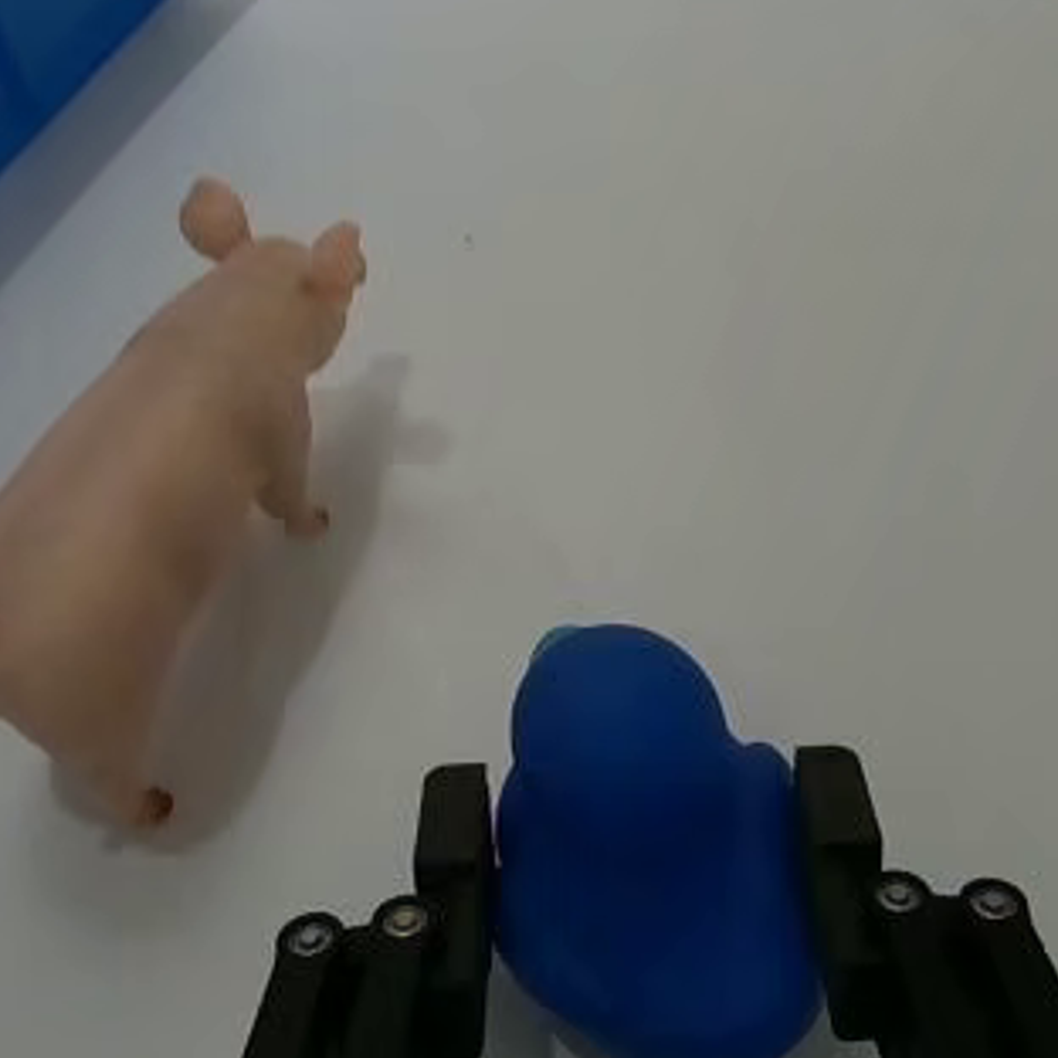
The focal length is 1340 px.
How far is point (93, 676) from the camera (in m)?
0.167
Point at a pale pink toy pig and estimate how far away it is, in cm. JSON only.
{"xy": [72, 584], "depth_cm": 16.3}
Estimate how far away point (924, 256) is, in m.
0.264
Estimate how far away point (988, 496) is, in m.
0.230
